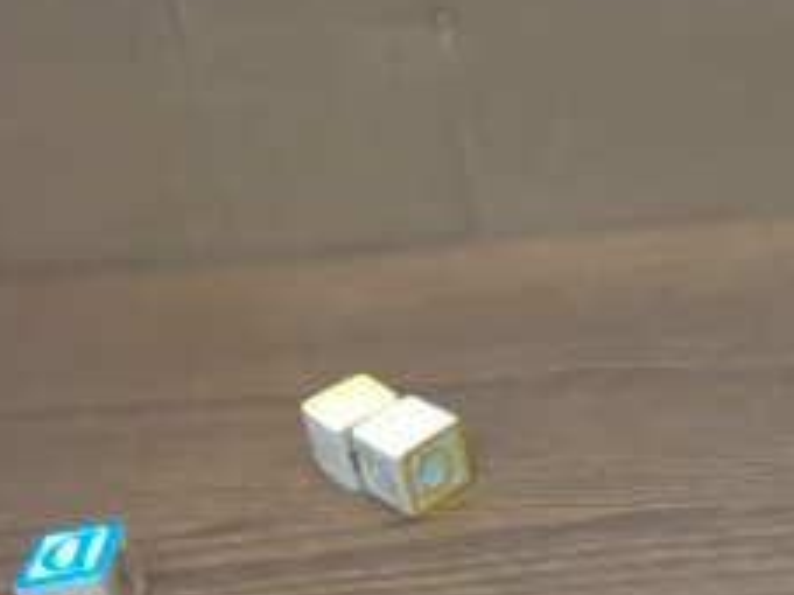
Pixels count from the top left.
Is the breadth of the pale wooden block seen at (410, 442) smaller than 5.7 cm? Yes.
